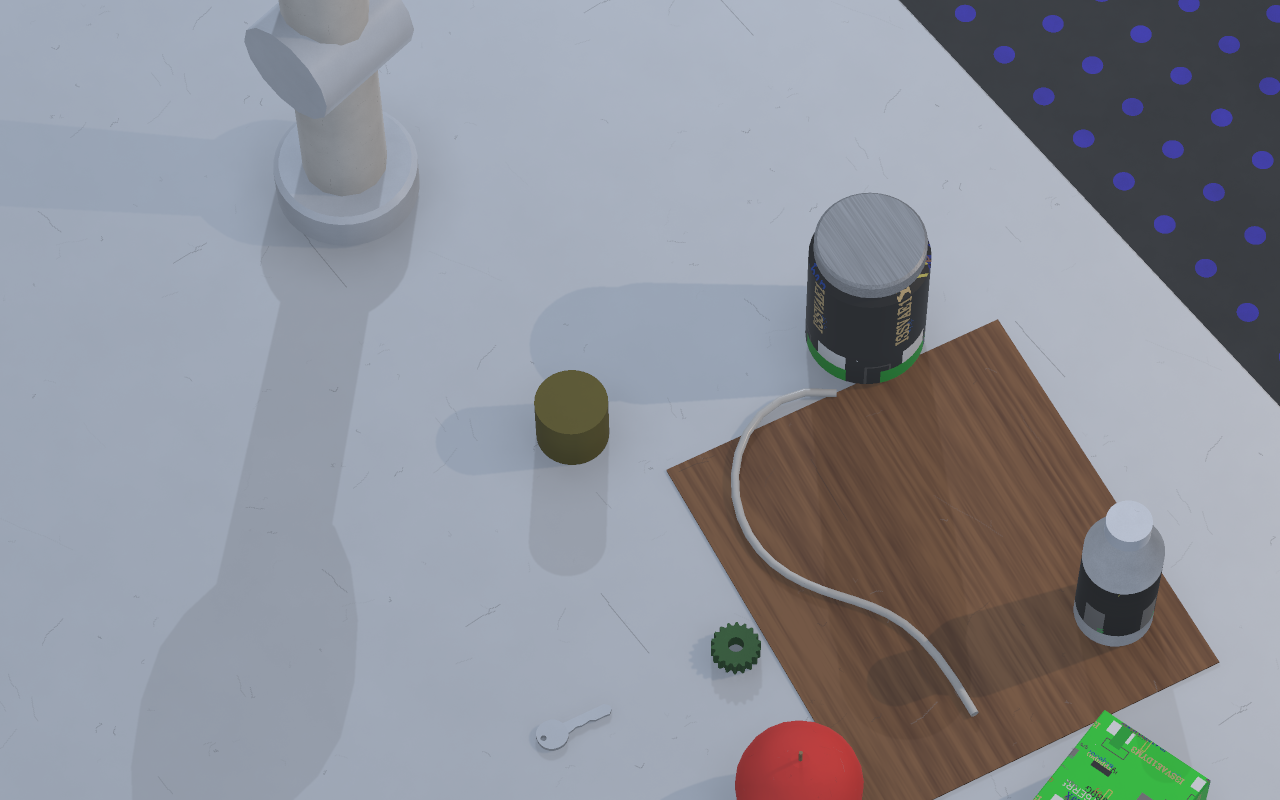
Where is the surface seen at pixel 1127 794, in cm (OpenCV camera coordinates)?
(30.6, 24.8, 278.4)

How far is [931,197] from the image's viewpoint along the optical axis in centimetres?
308.6

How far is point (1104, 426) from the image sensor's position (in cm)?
299.3

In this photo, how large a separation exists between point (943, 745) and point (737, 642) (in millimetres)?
152

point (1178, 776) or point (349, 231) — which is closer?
point (1178, 776)

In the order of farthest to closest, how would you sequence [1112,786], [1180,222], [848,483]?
[1180,222]
[848,483]
[1112,786]

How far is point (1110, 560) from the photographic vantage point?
9.276 ft

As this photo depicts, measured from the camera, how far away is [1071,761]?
2796 millimetres

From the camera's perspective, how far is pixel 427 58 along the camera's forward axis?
3149 mm

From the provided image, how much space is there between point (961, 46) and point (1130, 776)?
146.3 centimetres

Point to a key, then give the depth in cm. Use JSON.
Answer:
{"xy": [562, 730], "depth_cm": 288.1}

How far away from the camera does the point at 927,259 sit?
115.42 inches

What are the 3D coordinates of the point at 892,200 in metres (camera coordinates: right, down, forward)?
(0.167, -0.132, 2.934)

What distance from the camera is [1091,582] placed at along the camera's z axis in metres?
2.85

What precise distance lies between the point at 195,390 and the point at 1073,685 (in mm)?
628

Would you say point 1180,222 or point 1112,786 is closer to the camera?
point 1112,786

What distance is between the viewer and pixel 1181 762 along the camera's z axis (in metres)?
2.79

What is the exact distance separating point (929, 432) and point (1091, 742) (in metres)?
0.28
